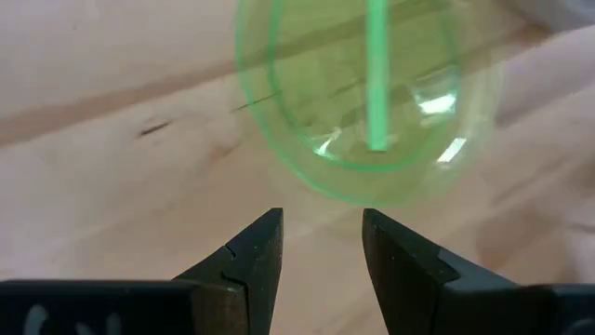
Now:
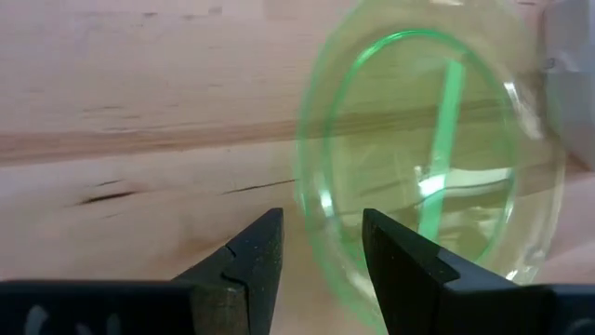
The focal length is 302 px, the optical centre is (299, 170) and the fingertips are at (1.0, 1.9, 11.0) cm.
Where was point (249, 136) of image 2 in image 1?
[233, 70]
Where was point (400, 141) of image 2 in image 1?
[342, 50]
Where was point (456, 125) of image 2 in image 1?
[387, 26]
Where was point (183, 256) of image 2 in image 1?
[214, 159]
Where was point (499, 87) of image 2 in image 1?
out of view
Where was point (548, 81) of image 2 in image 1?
out of view
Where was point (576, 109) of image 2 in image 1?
out of view
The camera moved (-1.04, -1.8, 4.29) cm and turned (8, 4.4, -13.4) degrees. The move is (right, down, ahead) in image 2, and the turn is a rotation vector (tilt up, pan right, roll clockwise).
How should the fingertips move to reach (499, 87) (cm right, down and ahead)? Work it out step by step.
Match in image 1: out of view, so can't triangulate
Depth: about 15.5 cm
Right of the camera = (x - centre x) * depth / focal length = (499 - 299) * 15.5 / 302 = 10.3 cm
Down from the camera = (y - centre y) * depth / focal length = (87 - 170) * 15.5 / 302 = -4.3 cm
From the fingertips = (right, down, depth) - fingertips = (10.3, -4.3, 15.5) - (1.0, 1.9, 11.0) = (9.3, -6.2, 4.5) cm
Between the fingers? no
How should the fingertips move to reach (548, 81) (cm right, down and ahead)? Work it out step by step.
Match in image 1: out of view, so can't triangulate
Depth: about 17.1 cm
Right of the camera: about 14.3 cm
Down from the camera: about -5.1 cm
From the fingertips = (right, down, depth) - fingertips = (14.3, -5.1, 17.1) - (1.0, 1.9, 11.0) = (13.3, -7.0, 6.1) cm
Between the fingers? no
